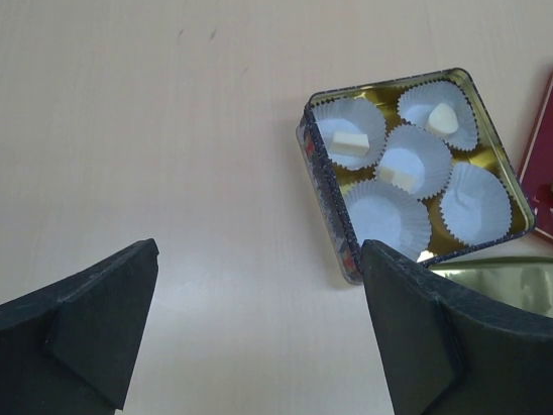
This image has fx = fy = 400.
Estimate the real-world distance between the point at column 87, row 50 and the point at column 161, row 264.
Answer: 23 cm
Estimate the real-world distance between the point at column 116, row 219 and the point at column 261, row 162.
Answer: 14 cm
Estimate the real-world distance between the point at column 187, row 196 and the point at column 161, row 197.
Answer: 2 cm
